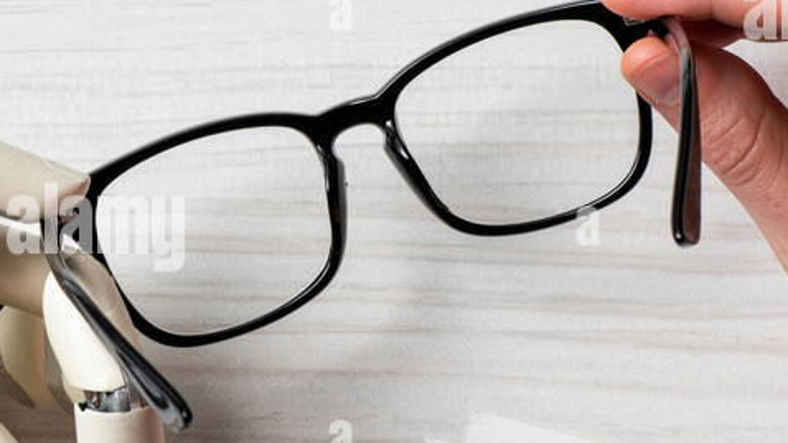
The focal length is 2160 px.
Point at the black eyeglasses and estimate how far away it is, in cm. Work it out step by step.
Pixel: (439, 135)
Opposite edges: (75, 290), (696, 71)
Apparent size = sqrt((696 - 75)^2 + (290 - 71)^2) = 658 px
True size ≈ 15.4 cm
Distance from the camera = focal length * true size / apparent size = 2160 * 15.4 / 658 = 50.6 cm
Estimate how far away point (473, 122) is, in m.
0.51
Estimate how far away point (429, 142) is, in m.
0.51
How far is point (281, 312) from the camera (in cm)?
48.9
